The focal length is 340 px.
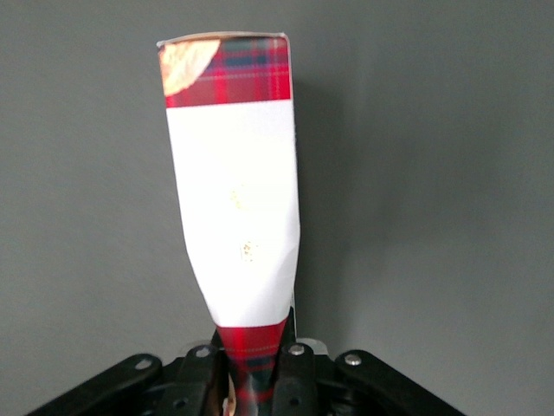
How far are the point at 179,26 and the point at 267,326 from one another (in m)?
0.167

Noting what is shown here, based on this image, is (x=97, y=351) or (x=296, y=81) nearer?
(x=296, y=81)

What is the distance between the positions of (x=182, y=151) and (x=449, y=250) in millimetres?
177

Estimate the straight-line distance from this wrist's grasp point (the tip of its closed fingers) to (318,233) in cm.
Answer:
7.1

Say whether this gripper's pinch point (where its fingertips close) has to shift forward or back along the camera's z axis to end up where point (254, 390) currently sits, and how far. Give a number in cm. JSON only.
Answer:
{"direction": "back", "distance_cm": 4.3}

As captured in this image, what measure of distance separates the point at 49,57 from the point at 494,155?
0.865 feet

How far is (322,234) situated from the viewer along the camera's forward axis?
8.25 inches

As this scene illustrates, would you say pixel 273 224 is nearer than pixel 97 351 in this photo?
Yes

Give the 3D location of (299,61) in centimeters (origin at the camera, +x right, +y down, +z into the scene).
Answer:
(1.2, -8.4, 18.8)

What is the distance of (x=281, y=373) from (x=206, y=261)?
4.2 centimetres

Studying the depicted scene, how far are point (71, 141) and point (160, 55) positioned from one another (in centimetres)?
14.3

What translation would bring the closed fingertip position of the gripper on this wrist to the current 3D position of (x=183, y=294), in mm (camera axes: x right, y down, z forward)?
(-52, 2, 59)

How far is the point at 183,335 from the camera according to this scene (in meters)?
0.229

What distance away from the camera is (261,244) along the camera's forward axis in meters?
0.109

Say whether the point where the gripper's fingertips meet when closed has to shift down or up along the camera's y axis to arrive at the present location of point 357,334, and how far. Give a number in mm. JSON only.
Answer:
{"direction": "down", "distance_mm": 29}

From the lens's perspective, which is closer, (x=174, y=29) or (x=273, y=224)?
(x=273, y=224)

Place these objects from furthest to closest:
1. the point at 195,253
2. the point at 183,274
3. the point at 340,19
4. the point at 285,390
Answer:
the point at 183,274
the point at 340,19
the point at 195,253
the point at 285,390

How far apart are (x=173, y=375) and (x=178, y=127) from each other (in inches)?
3.16

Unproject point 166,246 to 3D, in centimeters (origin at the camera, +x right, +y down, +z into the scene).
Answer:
(-7.2, 2.2, 21.5)

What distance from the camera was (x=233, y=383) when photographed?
0.123 meters

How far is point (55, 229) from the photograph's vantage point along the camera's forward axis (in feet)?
0.708

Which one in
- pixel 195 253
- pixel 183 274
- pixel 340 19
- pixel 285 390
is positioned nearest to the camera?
pixel 285 390

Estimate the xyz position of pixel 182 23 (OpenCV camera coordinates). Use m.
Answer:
(-0.054, -0.105, 0.185)

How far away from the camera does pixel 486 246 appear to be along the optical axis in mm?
207

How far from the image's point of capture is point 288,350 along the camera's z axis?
0.381 ft

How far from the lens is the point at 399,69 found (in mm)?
186

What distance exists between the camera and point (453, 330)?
220mm
